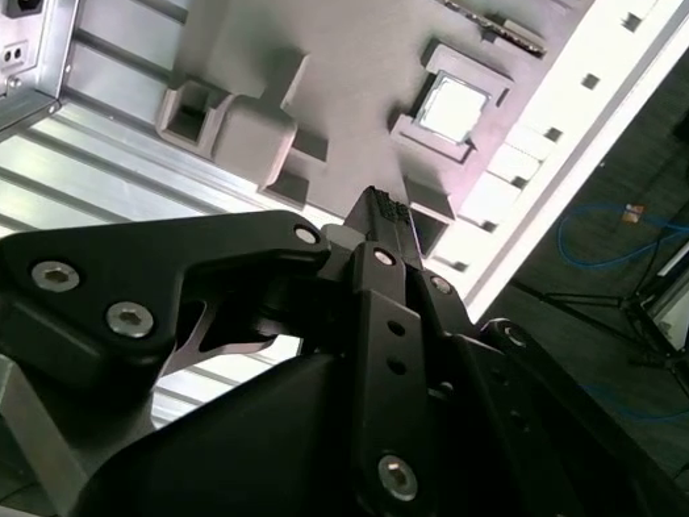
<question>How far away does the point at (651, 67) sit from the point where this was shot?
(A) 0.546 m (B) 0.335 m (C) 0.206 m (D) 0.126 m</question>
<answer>(B) 0.335 m</answer>
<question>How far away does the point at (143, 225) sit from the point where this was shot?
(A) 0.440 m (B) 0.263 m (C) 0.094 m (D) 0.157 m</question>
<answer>(C) 0.094 m</answer>
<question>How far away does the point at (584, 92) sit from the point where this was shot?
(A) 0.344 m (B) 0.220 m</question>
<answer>(A) 0.344 m</answer>
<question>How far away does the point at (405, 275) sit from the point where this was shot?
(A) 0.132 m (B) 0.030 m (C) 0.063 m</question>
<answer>(A) 0.132 m</answer>
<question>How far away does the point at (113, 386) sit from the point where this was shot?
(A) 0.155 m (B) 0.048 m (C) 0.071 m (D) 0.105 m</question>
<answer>(C) 0.071 m</answer>
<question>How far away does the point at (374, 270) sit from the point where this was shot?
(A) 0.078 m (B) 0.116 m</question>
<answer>(B) 0.116 m</answer>
